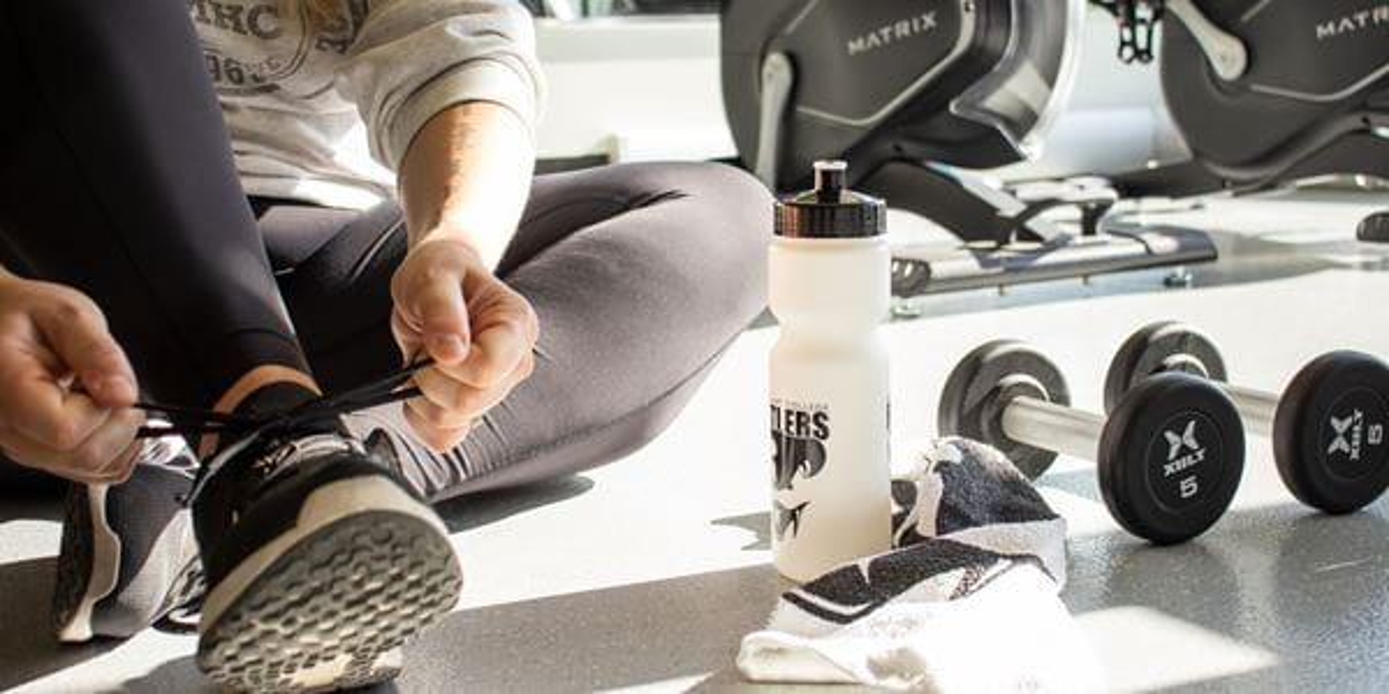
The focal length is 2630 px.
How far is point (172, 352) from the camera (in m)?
1.425
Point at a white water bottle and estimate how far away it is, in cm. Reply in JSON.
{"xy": [829, 375], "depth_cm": 156.8}
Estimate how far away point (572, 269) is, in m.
1.840
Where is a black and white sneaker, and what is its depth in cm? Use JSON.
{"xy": [128, 549], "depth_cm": 156.8}
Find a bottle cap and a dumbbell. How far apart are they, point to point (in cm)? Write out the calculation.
Bottle cap: at (829, 209), depth ≈ 154.7 cm
Dumbbell: at (1128, 447), depth ≈ 165.8 cm
Difference across the image ≈ 24.2 cm
Depth difference = 165.8 - 154.7 = 11.1 cm
Straight-line distance = sqrt(difference across the image^2 + depth difference^2) = sqrt(24.2^2 + 11.1^2) = 26.6 cm
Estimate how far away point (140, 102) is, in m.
1.458
